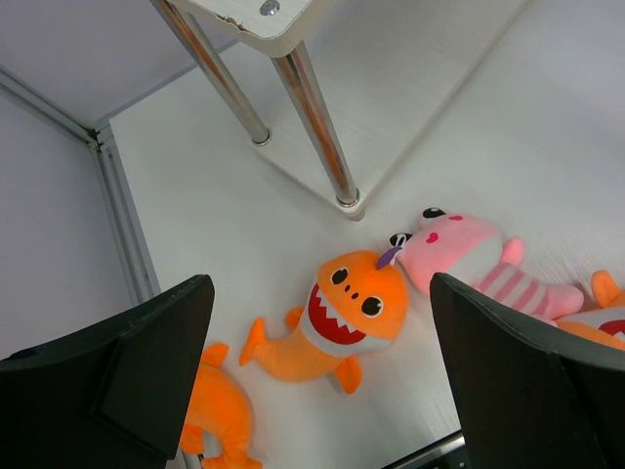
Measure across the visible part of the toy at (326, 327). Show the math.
True size ≈ 18.3 cm
Edges: (286, 380), (379, 258)
Size in the image = √((379 - 286)² + (380 - 258)²) = 153 px
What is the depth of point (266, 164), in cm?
59.8
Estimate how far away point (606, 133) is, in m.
0.487
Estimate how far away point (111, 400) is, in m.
0.080
